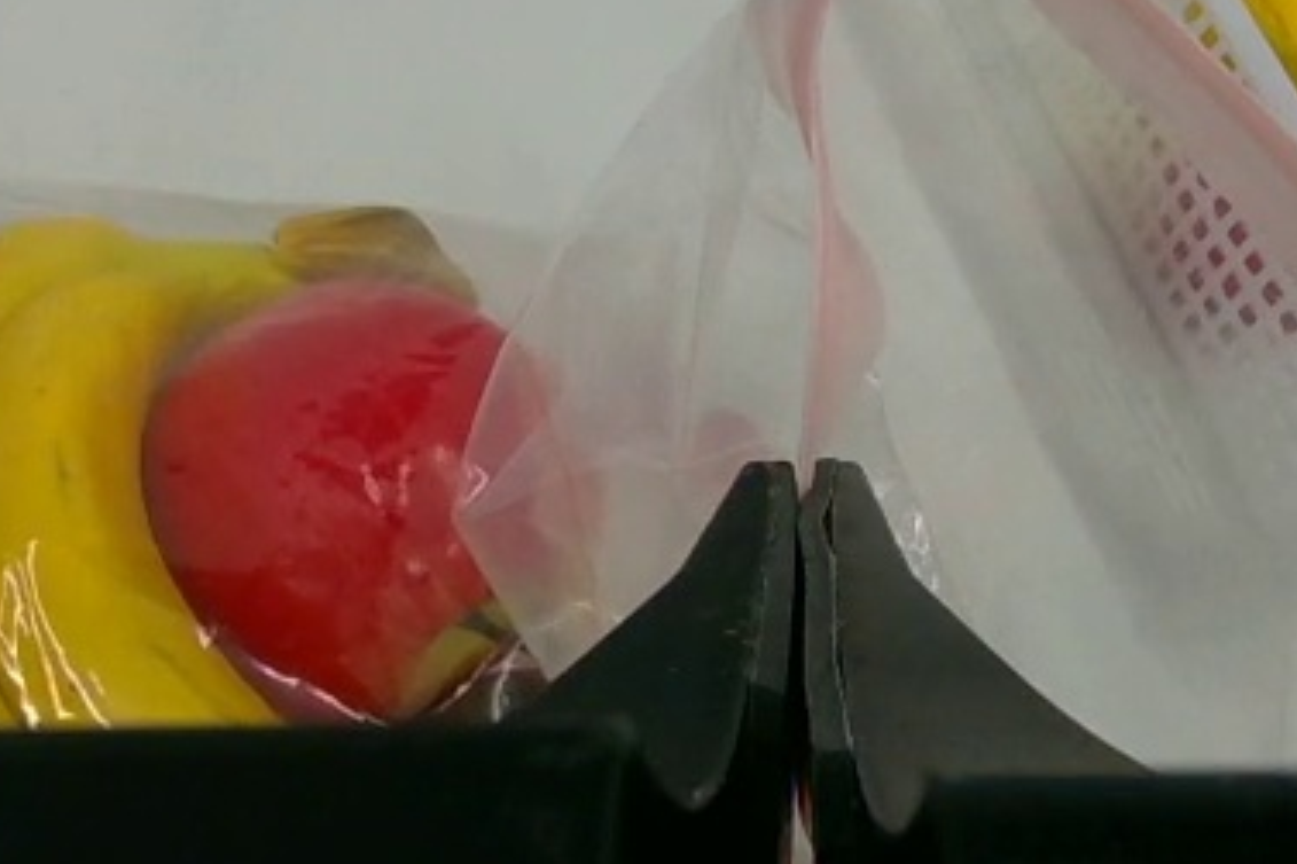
If you read the photo like a line of English text, does the bag seen at <954, 228> come after or before the middle?
=> After
Of two statements, 'the red apple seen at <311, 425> is left of the centre' and 'the red apple is right of the centre', which is false, the second or the first?
=> The second
If the image were rotated by two quarter turns, would the red apple sit on the left or right?
=> Right
